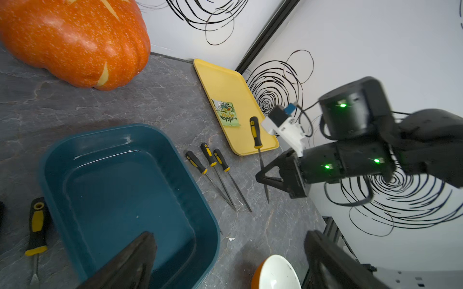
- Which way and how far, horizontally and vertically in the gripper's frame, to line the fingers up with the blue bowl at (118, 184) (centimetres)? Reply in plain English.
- Aligning the claw with the blue bowl at (118, 184) in the gripper frame takes 18.5 centimetres left and 8.5 centimetres down.
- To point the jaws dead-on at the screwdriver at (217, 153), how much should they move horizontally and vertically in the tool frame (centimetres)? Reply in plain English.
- Aligning the claw with the screwdriver at (217, 153) in the gripper's frame takes 3.1 centimetres left and 11.8 centimetres down.
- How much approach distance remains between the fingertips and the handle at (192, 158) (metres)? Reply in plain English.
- For the fingertips to be even with the handle at (192, 158), the arm must advance 0.255 metres.
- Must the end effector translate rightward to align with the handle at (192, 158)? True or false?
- false
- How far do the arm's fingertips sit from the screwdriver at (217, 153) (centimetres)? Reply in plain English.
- Measured at the fingertips, my distance to the screwdriver at (217, 153) is 33.2 centimetres.
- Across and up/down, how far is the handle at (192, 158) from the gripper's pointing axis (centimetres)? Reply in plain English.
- The alignment correction needed for the handle at (192, 158) in gripper coordinates is 8.6 centimetres left and 10.1 centimetres down.
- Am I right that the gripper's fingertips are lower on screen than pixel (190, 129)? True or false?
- True.
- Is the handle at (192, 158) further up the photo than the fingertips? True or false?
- True.
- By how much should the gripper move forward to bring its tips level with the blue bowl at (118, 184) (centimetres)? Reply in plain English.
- Along where the gripper points, the separation between its tips and the blue bowl at (118, 184) is 15.1 centimetres.
